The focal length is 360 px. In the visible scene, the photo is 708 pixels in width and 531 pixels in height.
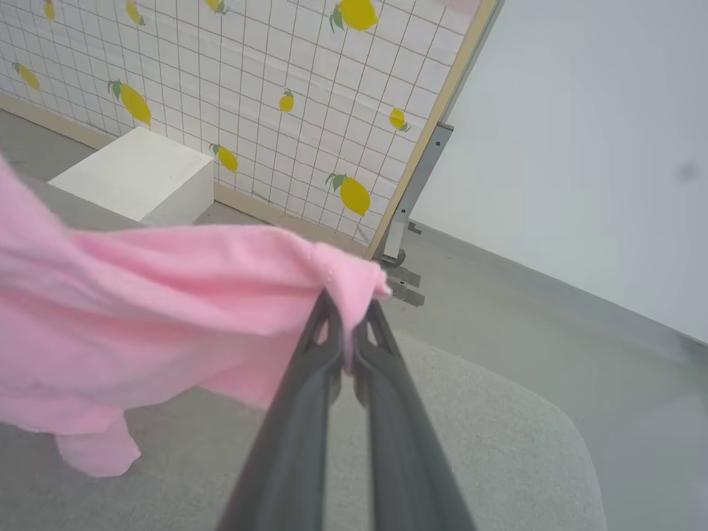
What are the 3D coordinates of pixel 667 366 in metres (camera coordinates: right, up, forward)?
(0.920, -0.297, 1.094)

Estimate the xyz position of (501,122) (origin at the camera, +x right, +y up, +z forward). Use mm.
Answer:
(318, 308, 801)

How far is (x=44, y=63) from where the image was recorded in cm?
85.3

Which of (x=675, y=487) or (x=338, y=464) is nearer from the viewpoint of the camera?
(x=338, y=464)

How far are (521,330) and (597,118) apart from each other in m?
0.558

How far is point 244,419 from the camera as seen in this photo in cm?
32.6

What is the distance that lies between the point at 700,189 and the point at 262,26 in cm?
95.4

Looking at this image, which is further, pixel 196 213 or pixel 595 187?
pixel 196 213

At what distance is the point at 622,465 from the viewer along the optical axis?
2.787ft

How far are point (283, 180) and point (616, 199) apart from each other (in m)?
0.770

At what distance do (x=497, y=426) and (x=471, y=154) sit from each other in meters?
0.640

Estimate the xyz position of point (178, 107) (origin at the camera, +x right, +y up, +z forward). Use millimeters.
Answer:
(-412, 373, 833)

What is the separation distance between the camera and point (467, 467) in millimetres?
366

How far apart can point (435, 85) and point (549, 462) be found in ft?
1.964

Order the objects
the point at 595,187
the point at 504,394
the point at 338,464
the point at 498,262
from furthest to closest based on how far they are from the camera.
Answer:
the point at 498,262
the point at 595,187
the point at 504,394
the point at 338,464

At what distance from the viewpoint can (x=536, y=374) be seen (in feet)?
3.133

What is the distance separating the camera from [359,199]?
0.864 metres

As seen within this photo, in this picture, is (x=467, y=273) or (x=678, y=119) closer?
(x=678, y=119)

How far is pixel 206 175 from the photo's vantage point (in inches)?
35.97

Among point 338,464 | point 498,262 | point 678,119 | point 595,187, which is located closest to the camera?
point 338,464

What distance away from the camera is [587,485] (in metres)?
0.409

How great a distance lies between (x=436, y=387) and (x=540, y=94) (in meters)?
0.641

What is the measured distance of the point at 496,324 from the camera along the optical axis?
102.5cm
